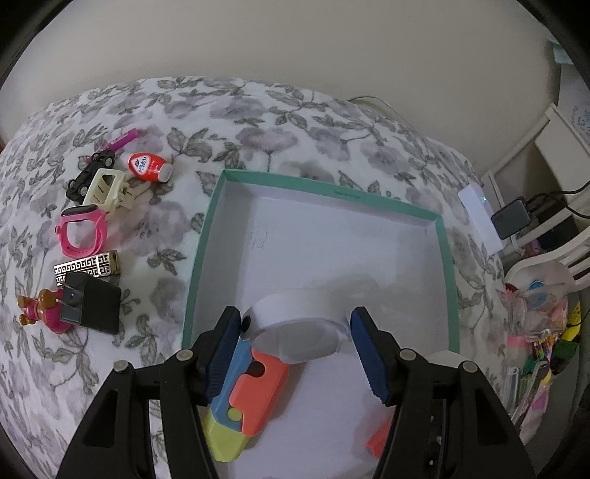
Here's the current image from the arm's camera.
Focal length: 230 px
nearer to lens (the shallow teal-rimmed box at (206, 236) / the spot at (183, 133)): The shallow teal-rimmed box at (206, 236).
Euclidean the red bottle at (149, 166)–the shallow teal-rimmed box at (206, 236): 107 millimetres.
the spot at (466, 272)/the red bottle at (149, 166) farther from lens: The spot at (466, 272).
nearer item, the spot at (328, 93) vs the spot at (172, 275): The spot at (172, 275).
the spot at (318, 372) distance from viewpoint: 158 millimetres.
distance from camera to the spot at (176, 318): 155 millimetres.
